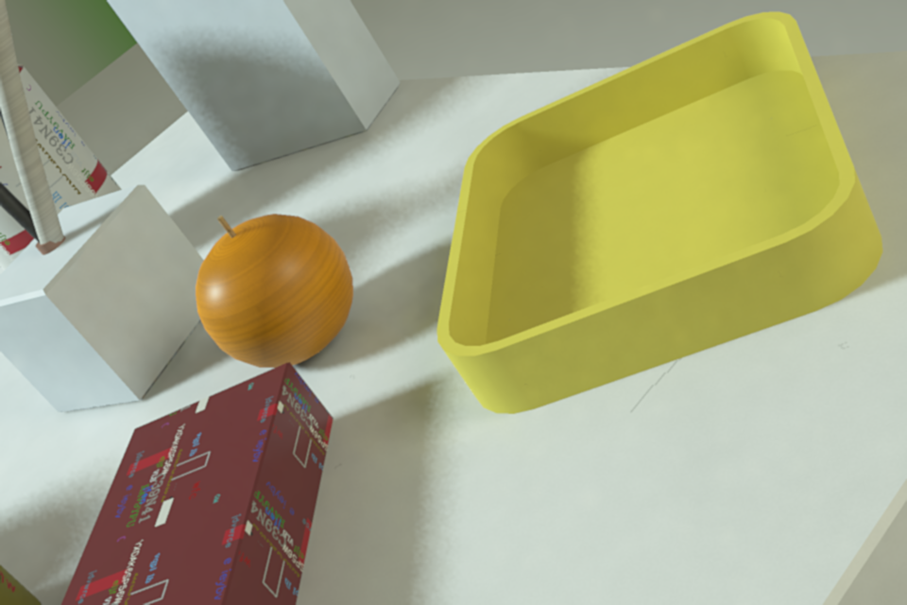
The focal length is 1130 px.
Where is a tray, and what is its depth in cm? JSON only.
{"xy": [651, 214], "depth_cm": 43.5}
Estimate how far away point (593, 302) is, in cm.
40.9
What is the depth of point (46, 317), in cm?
52.2
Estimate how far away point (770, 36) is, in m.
0.46
